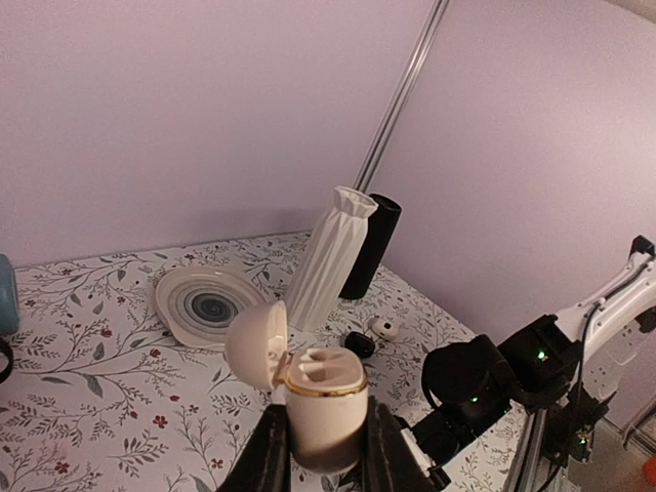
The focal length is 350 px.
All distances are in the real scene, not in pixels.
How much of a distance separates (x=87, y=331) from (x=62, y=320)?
43mm

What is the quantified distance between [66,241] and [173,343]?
0.251m

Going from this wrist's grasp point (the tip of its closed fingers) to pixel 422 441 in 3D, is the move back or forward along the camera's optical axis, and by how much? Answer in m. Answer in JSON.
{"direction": "forward", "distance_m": 0.215}

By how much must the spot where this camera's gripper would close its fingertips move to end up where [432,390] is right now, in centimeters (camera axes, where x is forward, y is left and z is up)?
(18.3, -9.3, -7.7)

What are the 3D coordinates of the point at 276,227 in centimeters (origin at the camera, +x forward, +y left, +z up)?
(85.4, 11.9, 3.6)

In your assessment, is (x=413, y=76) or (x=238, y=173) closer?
(x=238, y=173)

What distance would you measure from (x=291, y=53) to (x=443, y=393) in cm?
60.3

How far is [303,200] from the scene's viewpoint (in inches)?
34.41

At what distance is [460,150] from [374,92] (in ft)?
0.870

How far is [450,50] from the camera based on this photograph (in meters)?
0.809

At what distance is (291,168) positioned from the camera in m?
0.778

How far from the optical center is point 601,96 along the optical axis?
587 millimetres

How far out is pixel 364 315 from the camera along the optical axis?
691 mm

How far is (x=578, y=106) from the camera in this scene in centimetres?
62.9

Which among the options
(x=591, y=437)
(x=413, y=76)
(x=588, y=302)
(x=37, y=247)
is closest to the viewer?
(x=588, y=302)

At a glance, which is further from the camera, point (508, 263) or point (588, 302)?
point (508, 263)

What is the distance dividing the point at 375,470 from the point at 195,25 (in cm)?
56.3

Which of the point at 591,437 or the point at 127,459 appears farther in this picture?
the point at 591,437

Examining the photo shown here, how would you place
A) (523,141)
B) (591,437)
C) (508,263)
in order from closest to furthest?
(591,437) < (523,141) < (508,263)

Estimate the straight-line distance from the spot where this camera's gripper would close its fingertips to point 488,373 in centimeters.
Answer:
22.5

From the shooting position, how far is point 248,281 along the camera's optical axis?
0.597 m

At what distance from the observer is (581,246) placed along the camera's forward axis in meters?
0.664

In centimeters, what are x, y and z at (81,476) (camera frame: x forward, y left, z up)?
(22.8, 23.6, -22.7)

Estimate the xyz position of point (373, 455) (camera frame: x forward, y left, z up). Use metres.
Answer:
(0.067, -0.011, -0.047)

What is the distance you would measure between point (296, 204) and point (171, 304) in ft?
1.471

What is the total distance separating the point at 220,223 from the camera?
0.708 m

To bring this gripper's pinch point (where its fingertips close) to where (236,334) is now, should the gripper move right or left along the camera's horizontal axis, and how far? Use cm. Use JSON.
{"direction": "left", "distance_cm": 2.3}
